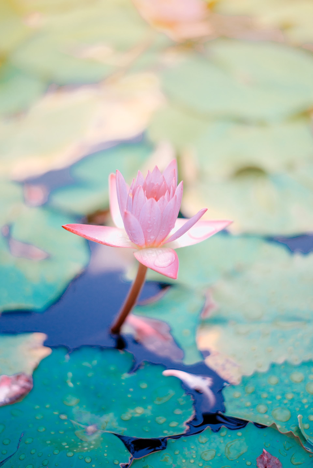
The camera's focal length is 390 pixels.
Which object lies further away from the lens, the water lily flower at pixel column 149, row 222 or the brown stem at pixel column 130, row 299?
the brown stem
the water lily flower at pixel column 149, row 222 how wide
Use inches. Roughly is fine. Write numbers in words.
four inches
